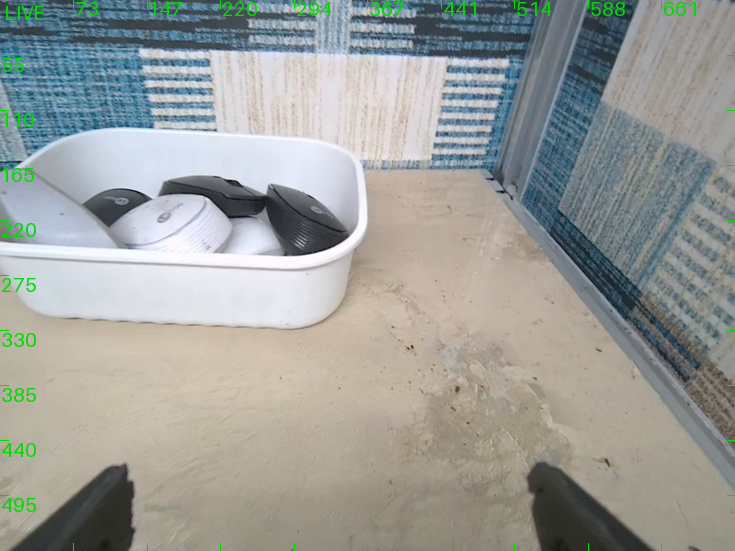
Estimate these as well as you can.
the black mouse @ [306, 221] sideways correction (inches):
left 0.8
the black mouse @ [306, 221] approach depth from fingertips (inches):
8.5
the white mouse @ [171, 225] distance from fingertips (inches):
8.1
